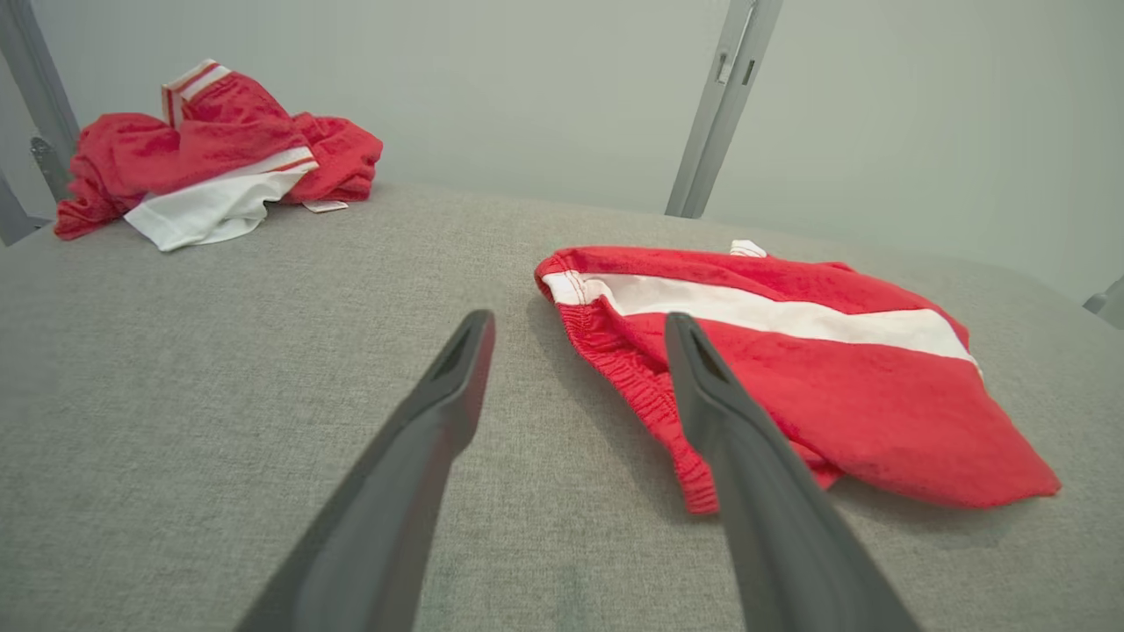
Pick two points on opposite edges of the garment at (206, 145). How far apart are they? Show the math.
Physical span ≈ 11.8 cm
Edges: (185, 73), (233, 237)
Apparent span = √((233 − 185)² + (237 − 73)²) = 171 px
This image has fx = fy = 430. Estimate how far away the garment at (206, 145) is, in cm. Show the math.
Distance from the camera = focal length × physical span ÷ apparent span = 430 × 11.8 ÷ 171 = 29.7 cm
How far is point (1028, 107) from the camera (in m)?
0.677
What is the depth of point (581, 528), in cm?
17.7
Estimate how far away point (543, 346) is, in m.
0.251
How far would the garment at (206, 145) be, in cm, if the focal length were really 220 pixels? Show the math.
Distance from the camera = focal length × physical span ÷ apparent span = 220 × 11.8 ÷ 171 = 15.2 cm
